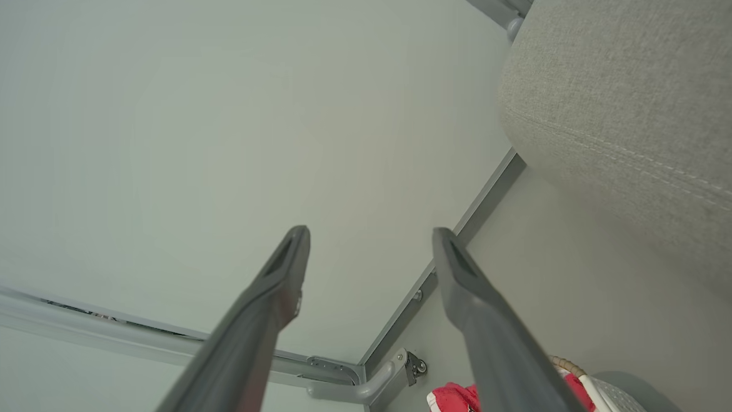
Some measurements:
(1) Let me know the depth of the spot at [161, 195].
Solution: The distance between the lens and the spot at [161, 195] is 62.1 cm.
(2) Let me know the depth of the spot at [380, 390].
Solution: The distance between the lens and the spot at [380, 390] is 79.2 cm.
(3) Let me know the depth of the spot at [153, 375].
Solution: The distance between the lens and the spot at [153, 375] is 63.0 cm.
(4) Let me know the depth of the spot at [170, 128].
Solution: The distance between the lens and the spot at [170, 128] is 56.7 cm.
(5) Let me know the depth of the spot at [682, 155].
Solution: The distance between the lens and the spot at [682, 155] is 16.5 cm.
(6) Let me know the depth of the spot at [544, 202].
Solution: The distance between the lens and the spot at [544, 202] is 64.2 cm.
